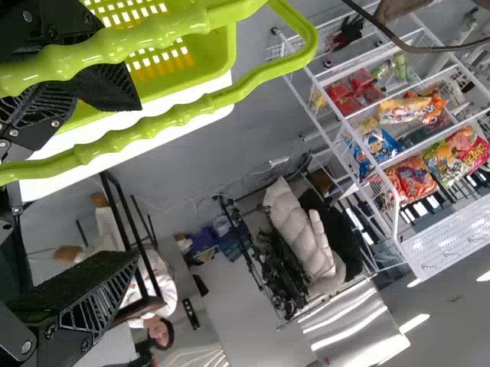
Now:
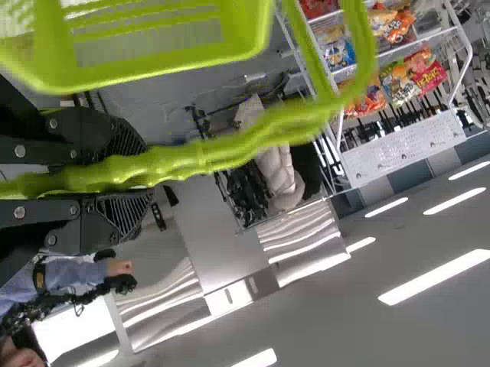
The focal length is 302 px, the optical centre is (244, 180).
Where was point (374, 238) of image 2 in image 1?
[427, 315]
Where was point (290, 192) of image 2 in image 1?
[331, 275]
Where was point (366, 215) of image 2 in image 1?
[409, 285]
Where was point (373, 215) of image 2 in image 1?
[416, 284]
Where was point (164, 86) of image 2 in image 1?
[194, 180]
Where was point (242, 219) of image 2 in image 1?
[283, 311]
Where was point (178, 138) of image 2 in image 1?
[206, 225]
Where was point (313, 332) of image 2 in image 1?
out of view
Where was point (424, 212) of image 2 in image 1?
[478, 279]
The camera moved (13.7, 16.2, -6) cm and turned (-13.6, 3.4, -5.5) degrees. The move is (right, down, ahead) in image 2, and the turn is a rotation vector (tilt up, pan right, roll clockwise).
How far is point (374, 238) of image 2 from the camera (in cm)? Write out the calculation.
Same point in image 1: (427, 315)
Lens distortion: small
Without the rotation = (427, 315) rotated by (13.6, -3.4, 5.5) degrees = (382, 247)
Disparity in y = 247 − 238 = 9 px, too small to triangulate
Estimated depth ≈ 529.1 cm
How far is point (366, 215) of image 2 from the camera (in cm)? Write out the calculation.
Same point in image 1: (409, 285)
Lens distortion: small
Without the rotation = (409, 285) rotated by (13.6, -3.4, 5.5) degrees = (372, 221)
Disparity in x = 372 − 366 = 6 px, too small to triangulate
Estimated depth ≈ 756.5 cm
